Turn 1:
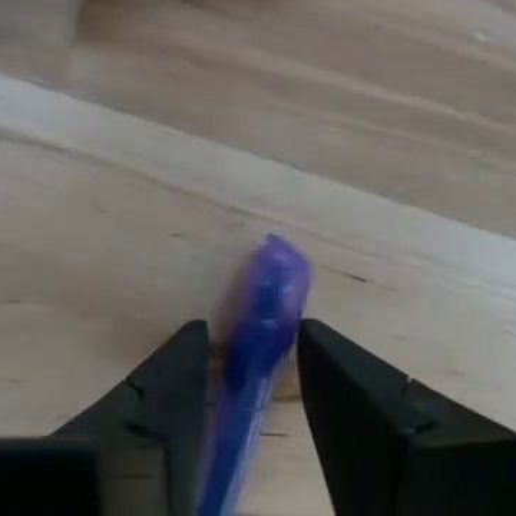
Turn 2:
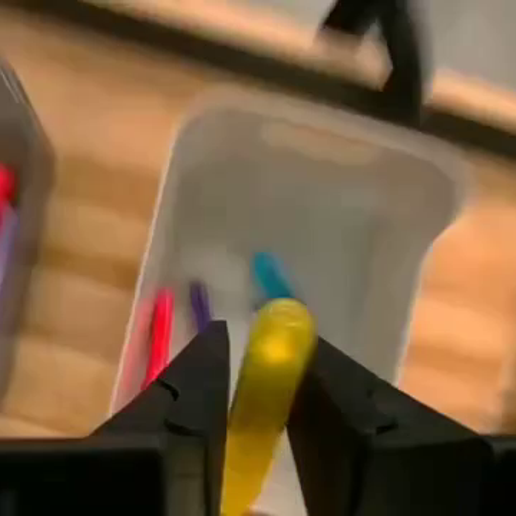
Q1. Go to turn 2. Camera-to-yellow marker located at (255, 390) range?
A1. 8.3 centimeters.

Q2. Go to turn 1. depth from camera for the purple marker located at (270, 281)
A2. 10.2 centimeters.

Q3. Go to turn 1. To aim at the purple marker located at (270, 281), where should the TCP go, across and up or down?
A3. Right: 0.2 centimeters / up: 1.5 centimeters.

